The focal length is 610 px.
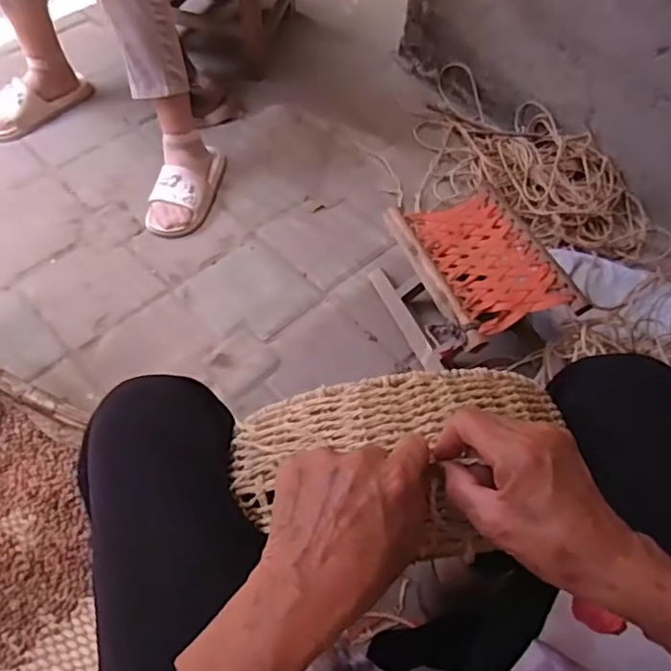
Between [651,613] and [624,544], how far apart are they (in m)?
0.04

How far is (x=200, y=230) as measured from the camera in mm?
1226

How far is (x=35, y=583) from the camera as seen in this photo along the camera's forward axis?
32.52 inches

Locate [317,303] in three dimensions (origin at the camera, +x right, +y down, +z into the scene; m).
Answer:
(-0.033, -0.060, 1.129)

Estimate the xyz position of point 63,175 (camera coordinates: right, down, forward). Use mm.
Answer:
(-597, -351, 1334)

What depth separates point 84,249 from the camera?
1186mm

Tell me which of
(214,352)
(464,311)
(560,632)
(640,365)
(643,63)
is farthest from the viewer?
(643,63)

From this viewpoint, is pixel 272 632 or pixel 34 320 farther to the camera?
pixel 34 320

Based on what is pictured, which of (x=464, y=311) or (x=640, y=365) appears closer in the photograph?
(x=640, y=365)

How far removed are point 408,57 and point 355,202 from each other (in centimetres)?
52.7

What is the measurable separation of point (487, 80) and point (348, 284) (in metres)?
0.67

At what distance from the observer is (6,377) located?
885 mm

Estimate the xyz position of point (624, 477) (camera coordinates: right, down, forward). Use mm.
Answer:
(315, 155, 662)

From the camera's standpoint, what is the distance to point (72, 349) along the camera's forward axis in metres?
1.06

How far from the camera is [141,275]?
1157 millimetres

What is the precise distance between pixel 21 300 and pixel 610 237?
120.3 centimetres

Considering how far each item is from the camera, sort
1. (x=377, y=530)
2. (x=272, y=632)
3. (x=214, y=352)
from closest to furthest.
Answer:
(x=272, y=632), (x=377, y=530), (x=214, y=352)

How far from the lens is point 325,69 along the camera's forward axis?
5.191 ft

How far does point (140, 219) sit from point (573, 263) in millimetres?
890

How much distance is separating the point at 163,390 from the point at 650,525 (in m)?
0.53

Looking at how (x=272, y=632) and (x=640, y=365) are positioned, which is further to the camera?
(x=640, y=365)

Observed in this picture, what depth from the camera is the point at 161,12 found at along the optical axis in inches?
42.65

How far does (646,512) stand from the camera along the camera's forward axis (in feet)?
2.14
